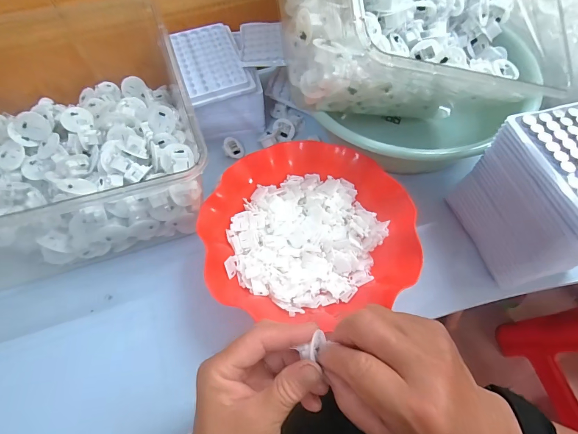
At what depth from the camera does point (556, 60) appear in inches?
17.73

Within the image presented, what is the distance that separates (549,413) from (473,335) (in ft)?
0.820

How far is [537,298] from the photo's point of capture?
0.963 meters

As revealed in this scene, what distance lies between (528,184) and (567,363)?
1.279 metres

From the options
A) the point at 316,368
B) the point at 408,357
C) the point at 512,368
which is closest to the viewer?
the point at 408,357

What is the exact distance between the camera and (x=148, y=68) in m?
0.511

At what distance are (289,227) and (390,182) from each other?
12.7cm

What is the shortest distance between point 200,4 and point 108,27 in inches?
5.13

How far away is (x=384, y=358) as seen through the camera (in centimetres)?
18.6

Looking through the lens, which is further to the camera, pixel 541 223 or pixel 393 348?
pixel 541 223

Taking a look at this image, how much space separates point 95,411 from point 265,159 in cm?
31.2

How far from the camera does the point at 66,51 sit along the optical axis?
46.6 centimetres

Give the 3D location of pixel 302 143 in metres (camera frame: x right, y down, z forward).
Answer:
(0.016, -0.088, 0.393)

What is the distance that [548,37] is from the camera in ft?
1.495

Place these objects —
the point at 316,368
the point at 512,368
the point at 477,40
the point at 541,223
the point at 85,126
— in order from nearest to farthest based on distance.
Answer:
1. the point at 316,368
2. the point at 541,223
3. the point at 85,126
4. the point at 477,40
5. the point at 512,368

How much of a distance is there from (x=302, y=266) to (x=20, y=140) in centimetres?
35.1

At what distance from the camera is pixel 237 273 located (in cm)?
34.5

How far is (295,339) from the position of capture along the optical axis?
22.2cm

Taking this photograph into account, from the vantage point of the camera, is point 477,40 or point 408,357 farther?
point 477,40

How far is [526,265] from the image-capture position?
32.8cm

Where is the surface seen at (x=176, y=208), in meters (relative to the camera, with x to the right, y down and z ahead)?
(-0.120, -0.009, 0.348)

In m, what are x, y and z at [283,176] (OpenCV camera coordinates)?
(-0.007, -0.050, 0.409)
